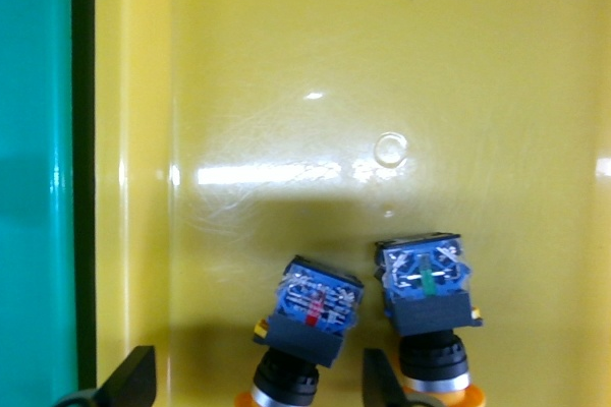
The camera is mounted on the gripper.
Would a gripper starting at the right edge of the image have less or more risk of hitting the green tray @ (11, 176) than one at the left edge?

less

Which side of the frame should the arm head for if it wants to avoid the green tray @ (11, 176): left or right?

right

